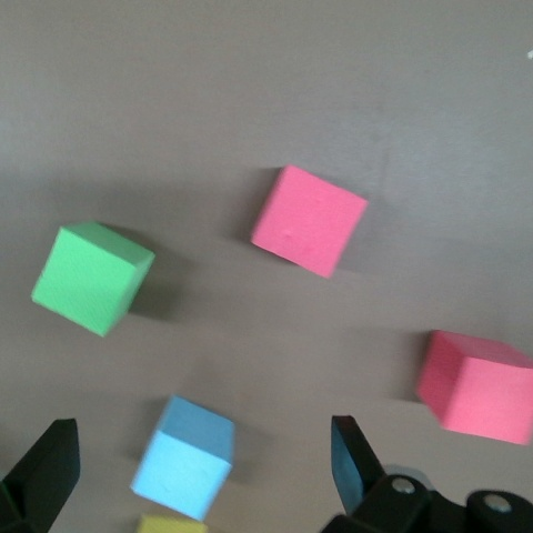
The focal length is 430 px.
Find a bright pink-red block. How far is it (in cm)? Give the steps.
Position in the image: (309, 219)
Edges: (266, 201), (348, 239)
Apparent size = √((348 − 266)² + (239 − 201)²) = 90 px
Real size ≈ 6.2 cm
Depth = focal length × real size / apparent size = 430 × 6.2 / 90 = 29.6 cm
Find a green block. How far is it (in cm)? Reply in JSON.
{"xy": [96, 269], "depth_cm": 30.7}
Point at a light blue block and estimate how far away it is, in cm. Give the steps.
Position in the image: (184, 466)
Edges: (168, 505), (209, 412)
Apparent size = √((209 − 168)² + (505 − 412)²) = 102 px
Real size ≈ 8.1 cm
Depth = focal length × real size / apparent size = 430 × 8.1 / 102 = 34.1 cm
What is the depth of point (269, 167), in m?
0.35
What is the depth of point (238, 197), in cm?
35.3
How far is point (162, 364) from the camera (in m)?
0.39
